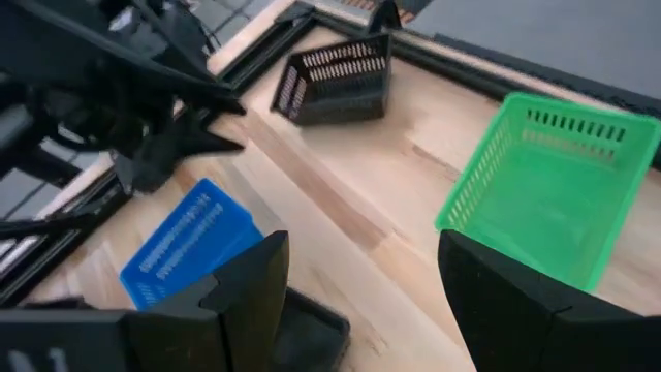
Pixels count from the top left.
To grasp the blue basket at pixel <191, 243>, the jaws have to slide left.
The side-to-side move that centers the gripper on the green basket at pixel <554, 186> is 20.0 centimetres right.
Looking down the gripper's axis, the fingertips are behind the blue basket at pixel <191, 243> by 29.7 centimetres.
The picture puts the green basket at pixel <554, 186> at a depth of 31.9 centimetres.
